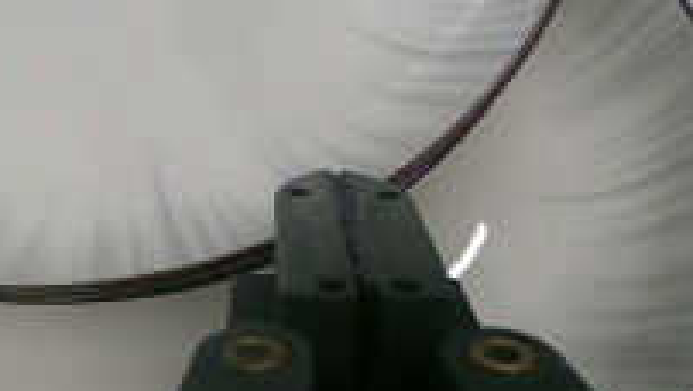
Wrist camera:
(1) How far back from the lens is pixel <348, 341>?
Solution: approx. 3.1 inches
(2) I'd like the distance from the camera to pixel <523, 252>.
Solution: approx. 5.4 inches
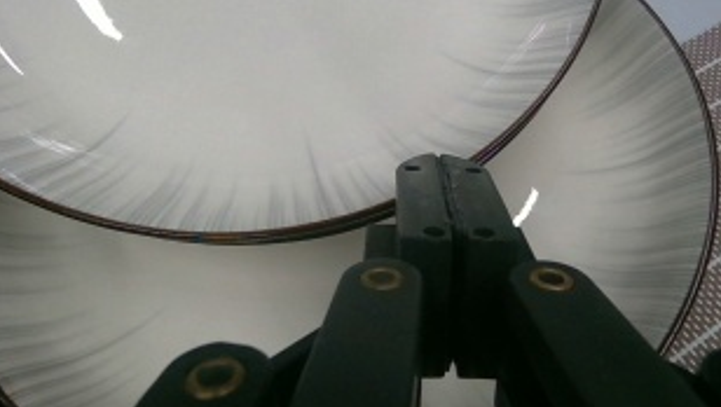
(3) How far back from the lens is pixel <279, 326>?
Solution: approx. 4.7 inches
(4) I'd like the distance from the camera to pixel <499, 256>.
Solution: approx. 3.0 inches
